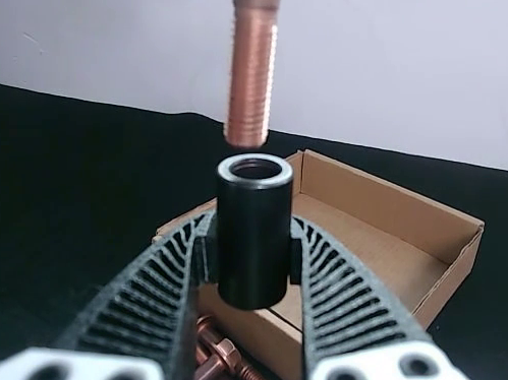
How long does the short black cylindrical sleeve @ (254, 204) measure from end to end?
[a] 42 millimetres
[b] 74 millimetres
a
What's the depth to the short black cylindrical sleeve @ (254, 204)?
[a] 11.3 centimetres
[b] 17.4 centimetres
a
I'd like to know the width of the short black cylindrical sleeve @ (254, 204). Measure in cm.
1.9 centimetres
